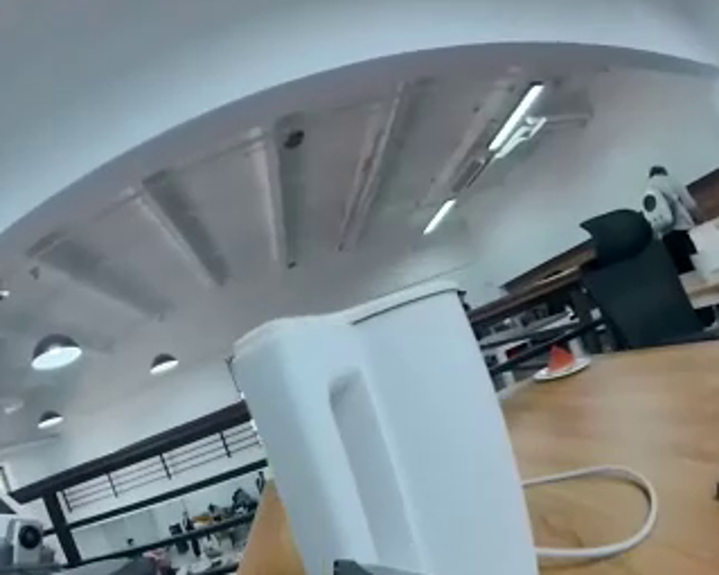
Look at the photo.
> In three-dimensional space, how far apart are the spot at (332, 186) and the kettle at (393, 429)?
190.3 inches.
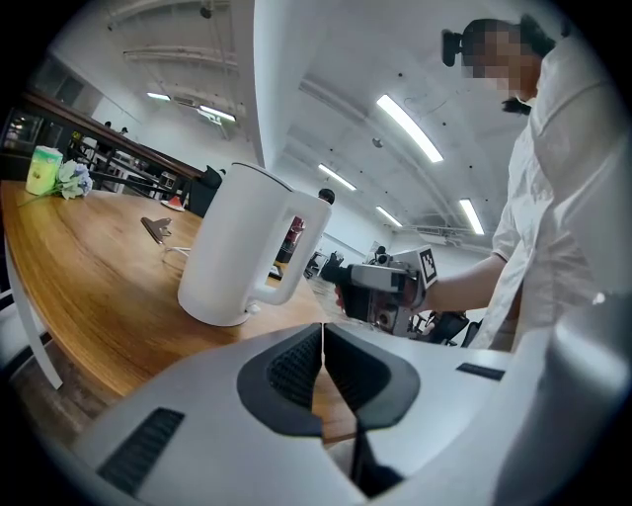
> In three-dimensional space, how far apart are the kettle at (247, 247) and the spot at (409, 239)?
242.8 inches.
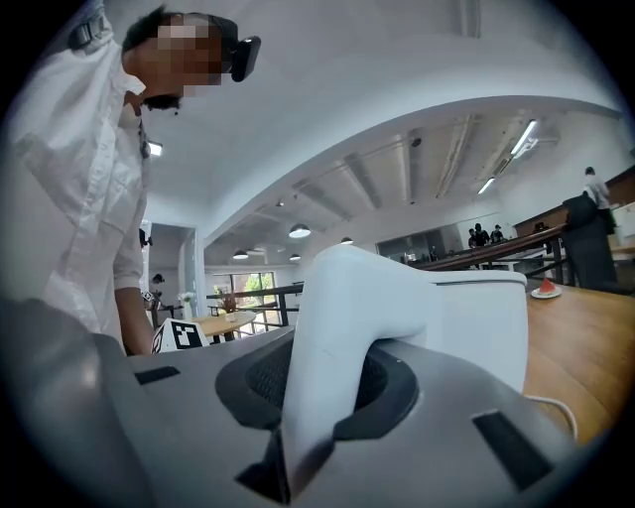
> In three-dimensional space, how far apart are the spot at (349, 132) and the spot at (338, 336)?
59.7 inches.
